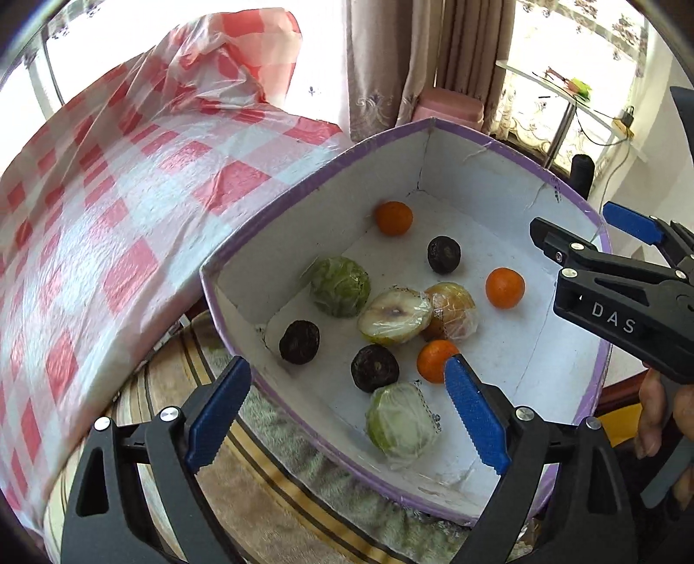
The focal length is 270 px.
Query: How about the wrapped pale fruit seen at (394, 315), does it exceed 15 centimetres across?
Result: no
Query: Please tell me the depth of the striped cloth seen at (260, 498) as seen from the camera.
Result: about 9.0 centimetres
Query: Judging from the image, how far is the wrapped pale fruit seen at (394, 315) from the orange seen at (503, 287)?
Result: about 12.0 centimetres
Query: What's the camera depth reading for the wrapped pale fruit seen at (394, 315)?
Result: about 22.4 centimetres
